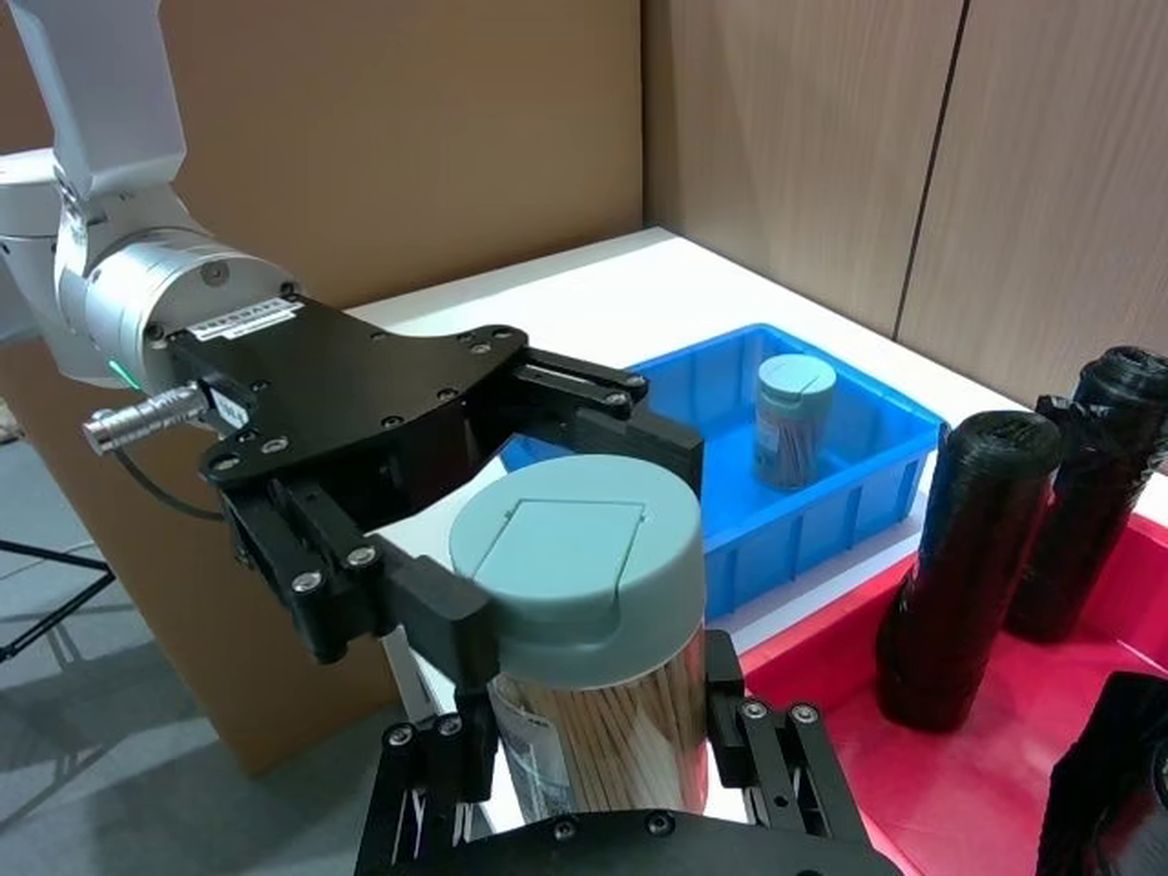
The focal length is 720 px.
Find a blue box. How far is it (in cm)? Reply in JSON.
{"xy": [769, 533], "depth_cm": 38.8}
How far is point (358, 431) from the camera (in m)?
0.155
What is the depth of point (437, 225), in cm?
77.8
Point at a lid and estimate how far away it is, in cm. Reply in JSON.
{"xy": [581, 546], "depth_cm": 12.1}
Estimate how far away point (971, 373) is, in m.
0.593
